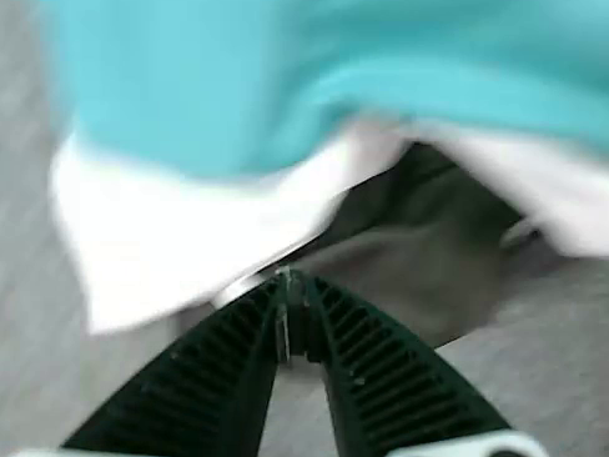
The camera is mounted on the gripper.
the point at (174, 417) observed depth = 0.089 metres
viewer distance to the point at (421, 177) = 0.220 metres
distance between the point at (54, 157) and the point at (41, 157) = 0.005 metres
direct distance the point at (174, 417)–the point at (28, 25) = 0.181 metres
the point at (28, 25) camera range = 0.212 metres
estimated depth of the point at (182, 316) = 0.244 metres
